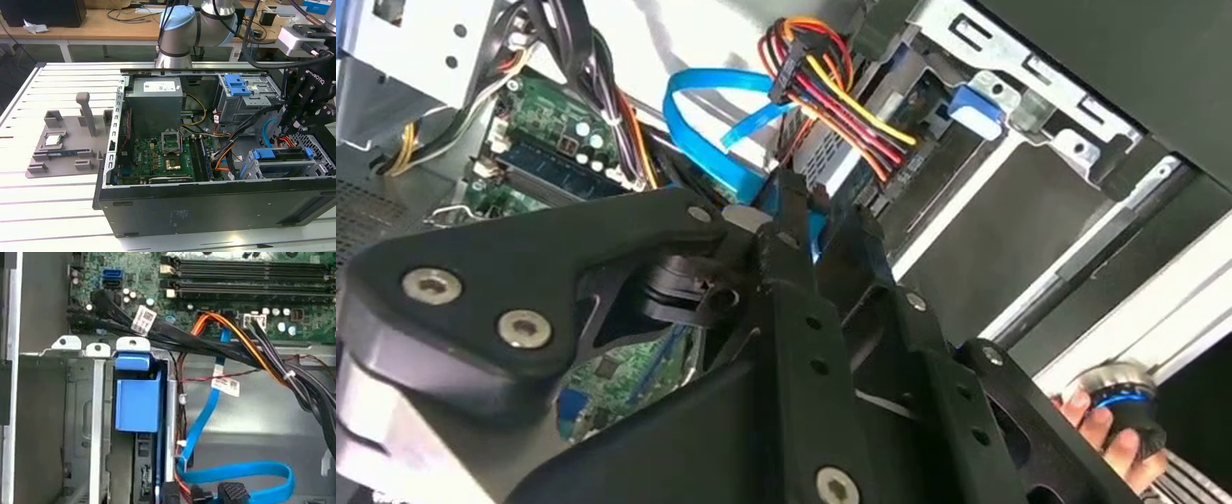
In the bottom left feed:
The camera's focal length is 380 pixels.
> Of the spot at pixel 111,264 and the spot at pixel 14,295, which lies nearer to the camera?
the spot at pixel 14,295
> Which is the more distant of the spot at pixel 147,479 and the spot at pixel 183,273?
the spot at pixel 183,273
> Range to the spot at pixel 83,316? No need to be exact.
29 centimetres
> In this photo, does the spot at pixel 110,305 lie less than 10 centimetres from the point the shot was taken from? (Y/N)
N
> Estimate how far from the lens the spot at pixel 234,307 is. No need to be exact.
32 centimetres
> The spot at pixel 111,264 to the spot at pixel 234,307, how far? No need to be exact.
11 centimetres
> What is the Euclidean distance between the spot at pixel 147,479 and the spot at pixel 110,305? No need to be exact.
13 centimetres
